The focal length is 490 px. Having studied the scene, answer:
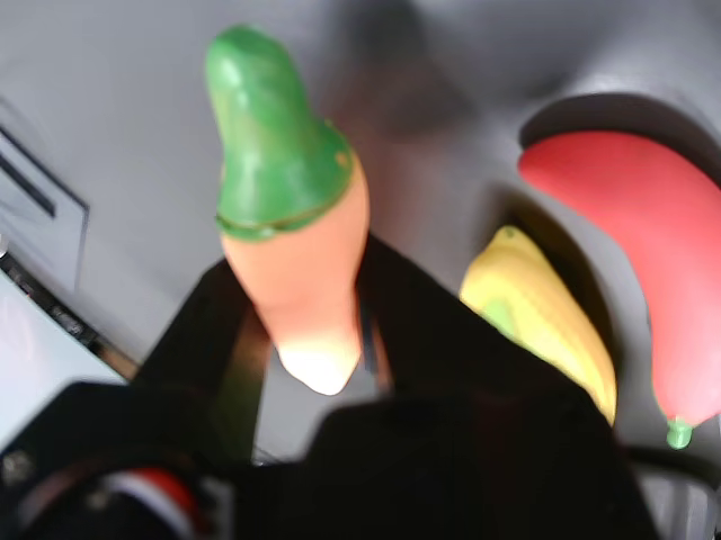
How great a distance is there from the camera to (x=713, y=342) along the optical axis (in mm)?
99

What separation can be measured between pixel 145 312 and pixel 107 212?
99 mm

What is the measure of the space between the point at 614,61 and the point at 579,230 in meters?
0.057

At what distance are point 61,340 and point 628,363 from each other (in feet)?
1.449

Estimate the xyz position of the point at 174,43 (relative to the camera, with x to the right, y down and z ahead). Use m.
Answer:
(-0.059, -0.079, 0.141)

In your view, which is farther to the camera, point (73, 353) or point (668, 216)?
point (73, 353)

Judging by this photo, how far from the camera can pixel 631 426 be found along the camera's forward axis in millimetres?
192

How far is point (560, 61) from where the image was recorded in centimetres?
10.0

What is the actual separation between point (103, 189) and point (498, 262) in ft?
0.658

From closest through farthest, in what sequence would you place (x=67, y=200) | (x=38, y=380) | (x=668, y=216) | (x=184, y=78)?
1. (x=668, y=216)
2. (x=184, y=78)
3. (x=67, y=200)
4. (x=38, y=380)

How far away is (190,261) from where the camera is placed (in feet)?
0.793

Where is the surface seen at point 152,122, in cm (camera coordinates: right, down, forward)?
(-7.9, -6.1, 17.5)

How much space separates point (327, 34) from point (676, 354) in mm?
138

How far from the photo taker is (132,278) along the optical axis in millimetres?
285

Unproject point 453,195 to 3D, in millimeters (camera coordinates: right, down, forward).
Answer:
(32, -24, 147)

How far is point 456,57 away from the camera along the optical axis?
0.112 m

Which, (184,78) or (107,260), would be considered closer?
(184,78)

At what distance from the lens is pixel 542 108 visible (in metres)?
0.112

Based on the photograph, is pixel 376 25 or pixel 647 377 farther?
pixel 647 377

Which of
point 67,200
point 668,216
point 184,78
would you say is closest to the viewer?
point 668,216

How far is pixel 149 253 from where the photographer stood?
9.99 inches

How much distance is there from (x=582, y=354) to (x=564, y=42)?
0.086 m

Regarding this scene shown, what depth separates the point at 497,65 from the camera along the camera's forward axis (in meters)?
0.109
